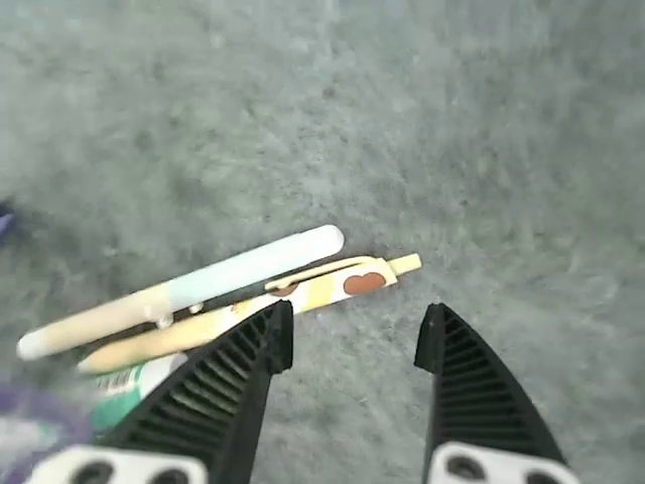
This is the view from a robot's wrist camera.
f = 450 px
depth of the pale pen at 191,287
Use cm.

Maybe 17.9 centimeters.

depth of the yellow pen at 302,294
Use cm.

Maybe 16.9 centimeters.

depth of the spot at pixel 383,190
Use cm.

Maybe 17.0 centimeters.

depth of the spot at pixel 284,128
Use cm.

Maybe 17.5 centimeters.

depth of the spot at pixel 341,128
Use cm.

Maybe 17.2 centimeters.

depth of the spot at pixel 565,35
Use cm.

Maybe 16.1 centimeters.

